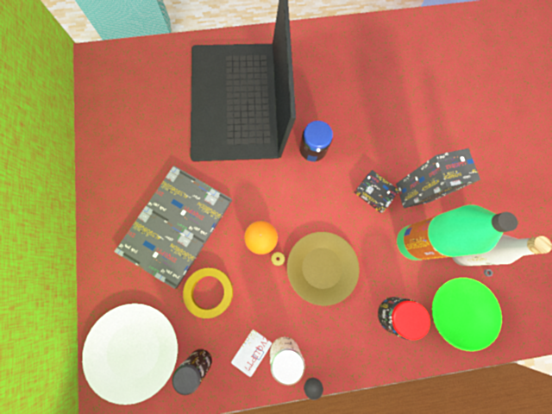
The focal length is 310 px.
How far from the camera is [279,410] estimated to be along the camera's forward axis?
56.01 inches

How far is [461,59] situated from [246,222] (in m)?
0.773

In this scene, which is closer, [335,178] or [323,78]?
[335,178]

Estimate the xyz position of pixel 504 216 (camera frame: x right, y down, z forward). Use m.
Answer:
(0.349, 0.014, 0.477)

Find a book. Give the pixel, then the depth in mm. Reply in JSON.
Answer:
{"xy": [173, 227], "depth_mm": 752}

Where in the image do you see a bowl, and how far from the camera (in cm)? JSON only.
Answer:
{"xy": [467, 314], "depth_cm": 74.1}

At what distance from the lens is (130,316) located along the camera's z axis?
714 millimetres

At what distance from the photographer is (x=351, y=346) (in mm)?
723

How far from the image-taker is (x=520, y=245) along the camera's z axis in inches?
22.88

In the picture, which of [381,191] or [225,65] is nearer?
[381,191]

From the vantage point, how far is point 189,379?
57.7 cm

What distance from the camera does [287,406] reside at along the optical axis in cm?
145.4

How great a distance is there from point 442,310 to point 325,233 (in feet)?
1.084

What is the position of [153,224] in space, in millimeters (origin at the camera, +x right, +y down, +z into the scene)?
(-294, 43, 752)

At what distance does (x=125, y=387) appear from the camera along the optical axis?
682mm

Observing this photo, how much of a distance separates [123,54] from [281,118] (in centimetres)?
50.8

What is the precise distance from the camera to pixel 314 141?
2.384 feet

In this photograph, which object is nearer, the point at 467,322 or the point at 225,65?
the point at 467,322

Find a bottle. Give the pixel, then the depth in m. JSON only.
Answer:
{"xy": [454, 233], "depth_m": 0.543}

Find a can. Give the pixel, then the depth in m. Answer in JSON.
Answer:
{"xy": [191, 372], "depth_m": 0.580}

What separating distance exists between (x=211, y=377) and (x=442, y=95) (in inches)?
36.99
